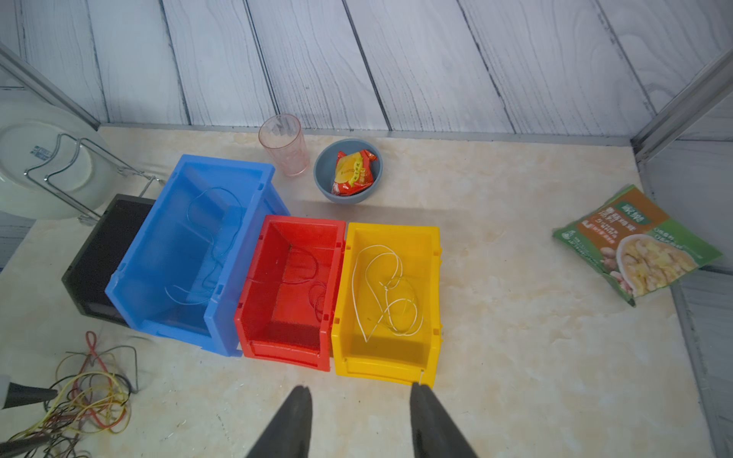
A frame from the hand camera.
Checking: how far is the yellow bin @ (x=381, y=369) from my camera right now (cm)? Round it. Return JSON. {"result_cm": 31}
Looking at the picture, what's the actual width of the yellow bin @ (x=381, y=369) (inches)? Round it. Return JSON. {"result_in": 5}
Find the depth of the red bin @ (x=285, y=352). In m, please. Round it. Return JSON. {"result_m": 0.33}
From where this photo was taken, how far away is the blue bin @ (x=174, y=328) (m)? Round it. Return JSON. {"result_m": 0.34}
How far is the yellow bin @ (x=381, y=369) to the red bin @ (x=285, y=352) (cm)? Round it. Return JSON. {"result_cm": 12}
